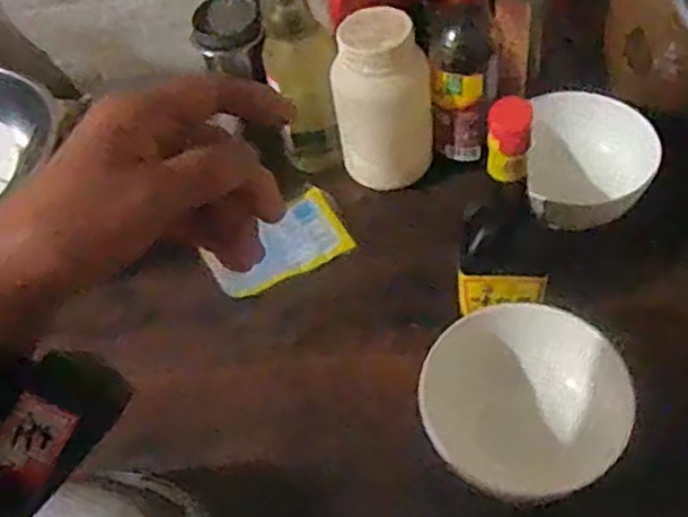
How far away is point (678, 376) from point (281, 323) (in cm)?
31.9

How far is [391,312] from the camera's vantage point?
2.054 feet

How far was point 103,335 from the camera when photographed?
634 millimetres

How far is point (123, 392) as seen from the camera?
0.294 meters

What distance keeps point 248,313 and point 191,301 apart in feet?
0.173

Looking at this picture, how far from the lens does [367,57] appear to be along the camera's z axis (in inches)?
23.44

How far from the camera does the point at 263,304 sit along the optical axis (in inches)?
25.78

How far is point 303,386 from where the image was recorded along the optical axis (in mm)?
601

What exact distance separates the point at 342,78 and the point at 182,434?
1.042ft

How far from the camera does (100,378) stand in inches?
11.46

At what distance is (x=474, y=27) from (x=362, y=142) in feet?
0.465

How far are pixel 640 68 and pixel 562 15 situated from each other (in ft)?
0.375

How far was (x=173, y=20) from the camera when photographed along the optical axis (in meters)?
0.741

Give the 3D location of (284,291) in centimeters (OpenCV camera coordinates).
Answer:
(-5.1, 2.8, 66.2)

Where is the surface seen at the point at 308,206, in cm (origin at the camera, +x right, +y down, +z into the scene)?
(-3.2, -5.0, 69.6)

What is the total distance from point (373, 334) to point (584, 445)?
185 mm

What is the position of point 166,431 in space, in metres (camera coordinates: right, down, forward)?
(-0.137, 0.133, 0.595)

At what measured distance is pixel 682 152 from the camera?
60.5 centimetres
